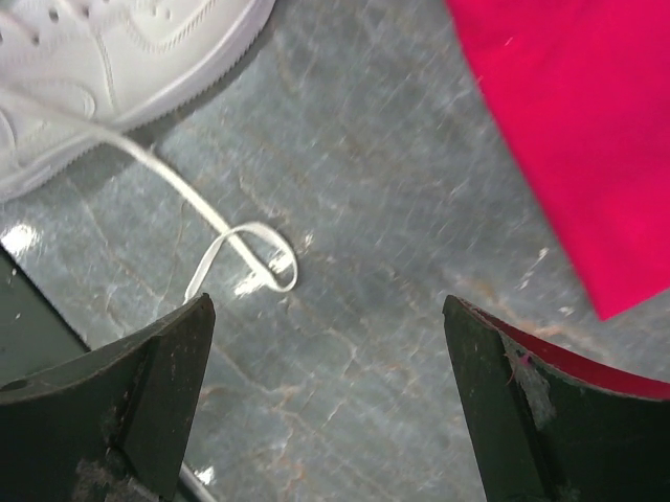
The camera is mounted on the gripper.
As pictured, are the gripper fingers to the right or the left of the red cloth located at x=573, y=72? Left.
Tell me: right or left, which direction moves the gripper away from the shoe located at x=117, y=63? Right.
